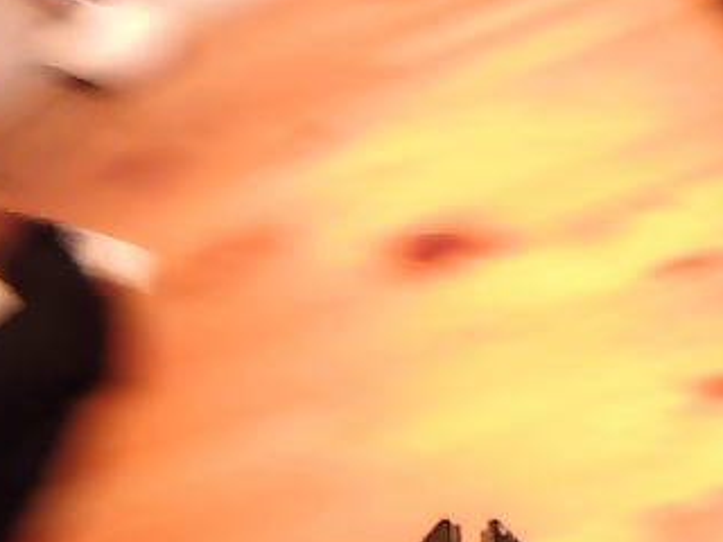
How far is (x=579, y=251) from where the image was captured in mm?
391

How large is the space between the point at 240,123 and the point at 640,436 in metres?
0.381

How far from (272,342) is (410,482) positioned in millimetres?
117

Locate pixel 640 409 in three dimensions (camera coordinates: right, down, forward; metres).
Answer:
(0.087, 0.043, 0.313)

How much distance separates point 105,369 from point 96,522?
8.0 cm

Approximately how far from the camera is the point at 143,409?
43.0 cm

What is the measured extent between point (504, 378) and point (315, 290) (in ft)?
0.397

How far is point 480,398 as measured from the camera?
34.9 cm

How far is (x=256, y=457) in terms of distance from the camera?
0.374 metres

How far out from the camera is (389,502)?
1.077 feet

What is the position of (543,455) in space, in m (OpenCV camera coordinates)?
(0.057, 0.058, 0.315)

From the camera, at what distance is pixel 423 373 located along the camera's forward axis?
37.1 cm

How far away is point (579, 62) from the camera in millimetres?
515

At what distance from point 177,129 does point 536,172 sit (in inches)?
11.20

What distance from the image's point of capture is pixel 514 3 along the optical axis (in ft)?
1.980

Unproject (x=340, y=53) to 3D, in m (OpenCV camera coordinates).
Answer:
(-0.013, -0.134, 0.648)

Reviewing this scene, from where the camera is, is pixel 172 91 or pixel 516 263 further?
pixel 172 91

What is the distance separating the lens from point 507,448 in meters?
0.325

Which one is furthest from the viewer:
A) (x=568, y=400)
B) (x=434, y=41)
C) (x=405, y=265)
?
(x=434, y=41)

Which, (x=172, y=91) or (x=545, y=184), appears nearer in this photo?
(x=545, y=184)

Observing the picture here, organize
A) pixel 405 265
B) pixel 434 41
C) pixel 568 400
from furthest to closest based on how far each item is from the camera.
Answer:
pixel 434 41 → pixel 405 265 → pixel 568 400

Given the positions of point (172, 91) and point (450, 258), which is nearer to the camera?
point (450, 258)

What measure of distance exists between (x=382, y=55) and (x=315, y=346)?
26.1 centimetres
